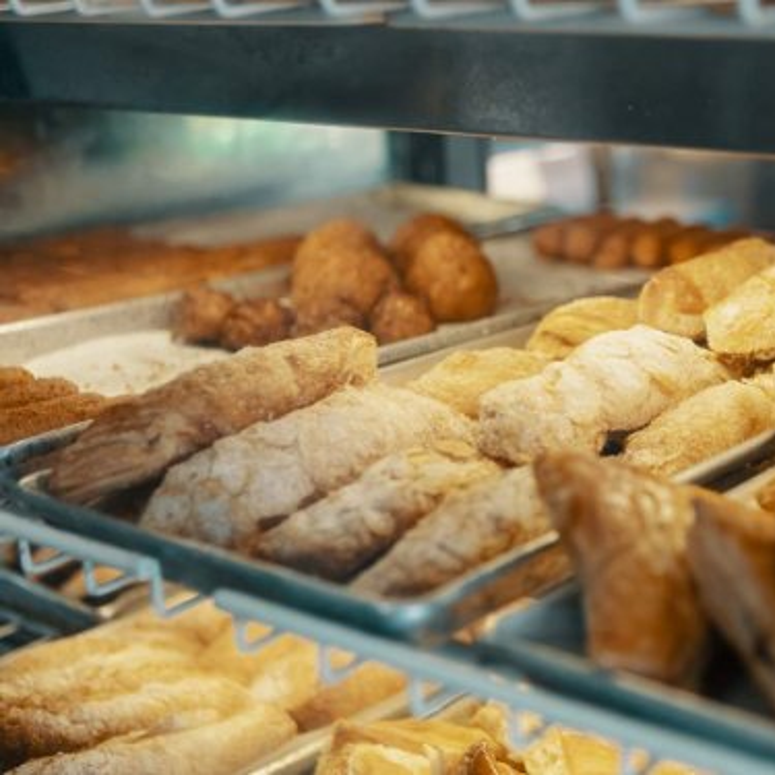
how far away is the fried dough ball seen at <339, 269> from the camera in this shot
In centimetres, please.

134.8 cm.

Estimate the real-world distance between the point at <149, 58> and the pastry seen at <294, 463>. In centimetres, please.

19.6 cm.

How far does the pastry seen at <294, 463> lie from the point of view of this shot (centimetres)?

95.0 cm.

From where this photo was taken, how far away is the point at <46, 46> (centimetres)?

102.5 cm.

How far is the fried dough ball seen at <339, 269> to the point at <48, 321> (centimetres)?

17.6 cm.

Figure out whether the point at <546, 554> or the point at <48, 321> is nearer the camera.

The point at <546, 554>.

